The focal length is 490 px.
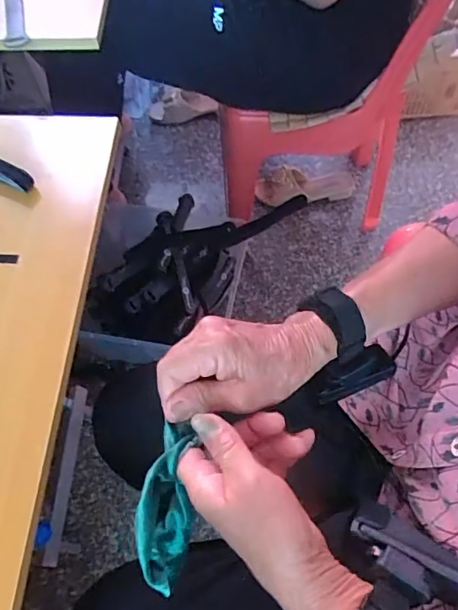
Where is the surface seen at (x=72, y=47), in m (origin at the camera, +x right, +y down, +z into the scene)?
(-0.174, -0.285, 0.575)

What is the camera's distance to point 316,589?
0.265 metres

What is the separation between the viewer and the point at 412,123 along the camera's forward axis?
1.244m

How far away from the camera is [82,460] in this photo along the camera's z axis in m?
0.856

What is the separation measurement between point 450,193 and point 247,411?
39.36 inches

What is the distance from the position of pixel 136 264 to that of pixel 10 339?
1.379 ft

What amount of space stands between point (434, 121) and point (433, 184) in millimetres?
209

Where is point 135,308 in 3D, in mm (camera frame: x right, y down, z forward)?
(-158, 9, 840)

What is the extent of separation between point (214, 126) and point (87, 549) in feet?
3.289

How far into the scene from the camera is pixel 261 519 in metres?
0.277

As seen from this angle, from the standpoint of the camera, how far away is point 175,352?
13.82 inches

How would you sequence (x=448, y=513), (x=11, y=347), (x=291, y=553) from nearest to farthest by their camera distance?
(x=291, y=553) < (x=448, y=513) < (x=11, y=347)

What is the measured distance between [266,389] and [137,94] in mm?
1137

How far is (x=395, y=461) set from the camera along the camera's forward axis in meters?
0.368

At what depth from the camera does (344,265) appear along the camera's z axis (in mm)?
1049

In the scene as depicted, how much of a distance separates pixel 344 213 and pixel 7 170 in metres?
0.786

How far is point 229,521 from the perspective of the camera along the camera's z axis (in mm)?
286

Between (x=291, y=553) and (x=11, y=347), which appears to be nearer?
(x=291, y=553)

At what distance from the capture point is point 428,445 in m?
0.330

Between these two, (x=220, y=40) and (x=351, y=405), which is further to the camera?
(x=220, y=40)

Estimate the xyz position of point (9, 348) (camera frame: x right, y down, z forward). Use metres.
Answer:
(-0.186, 0.039, 0.418)

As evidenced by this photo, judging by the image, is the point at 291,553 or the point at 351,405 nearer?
the point at 291,553

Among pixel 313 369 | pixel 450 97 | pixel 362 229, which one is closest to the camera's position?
pixel 313 369
